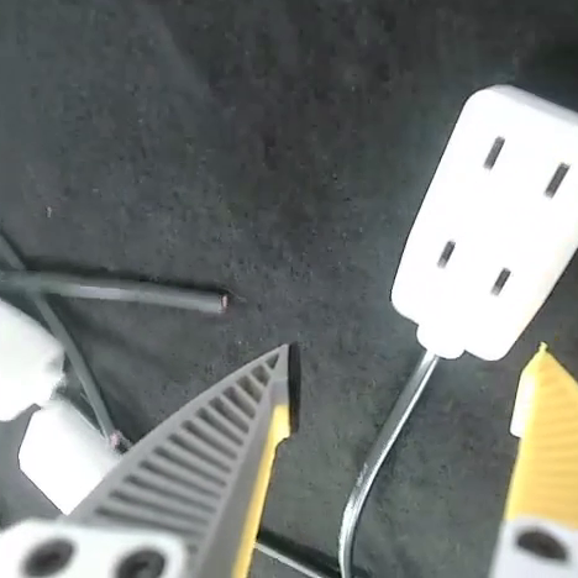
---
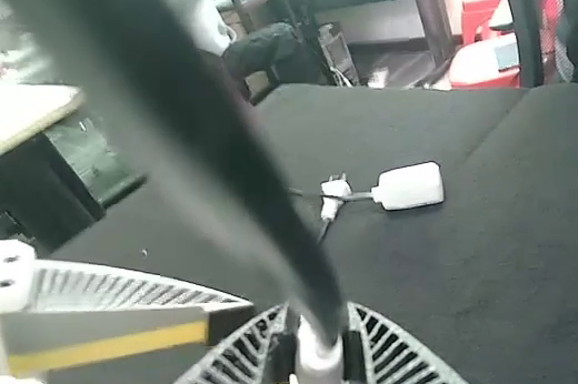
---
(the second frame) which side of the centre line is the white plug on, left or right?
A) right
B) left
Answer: A) right
